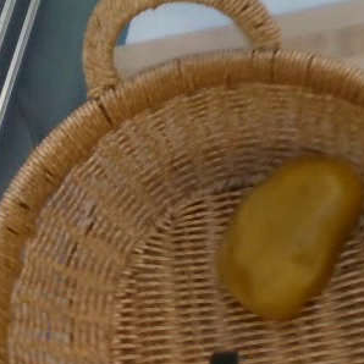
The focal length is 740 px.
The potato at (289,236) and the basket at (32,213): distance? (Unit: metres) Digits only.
0.145
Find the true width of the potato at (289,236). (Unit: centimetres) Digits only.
5.8
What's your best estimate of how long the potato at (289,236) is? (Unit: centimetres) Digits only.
9.0
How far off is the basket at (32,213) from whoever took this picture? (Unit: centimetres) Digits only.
40.6
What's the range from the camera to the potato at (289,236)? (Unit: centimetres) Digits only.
37.0
